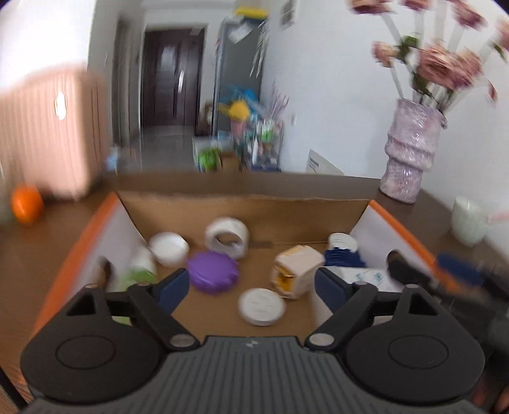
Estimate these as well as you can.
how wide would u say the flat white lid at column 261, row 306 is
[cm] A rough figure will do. 4 centimetres
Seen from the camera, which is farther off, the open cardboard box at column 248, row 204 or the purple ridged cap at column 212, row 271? the open cardboard box
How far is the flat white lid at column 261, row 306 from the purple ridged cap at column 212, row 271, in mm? 60 millimetres
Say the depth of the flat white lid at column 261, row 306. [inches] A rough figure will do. 8 inches
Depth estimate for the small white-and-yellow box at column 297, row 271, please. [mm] 211 millimetres
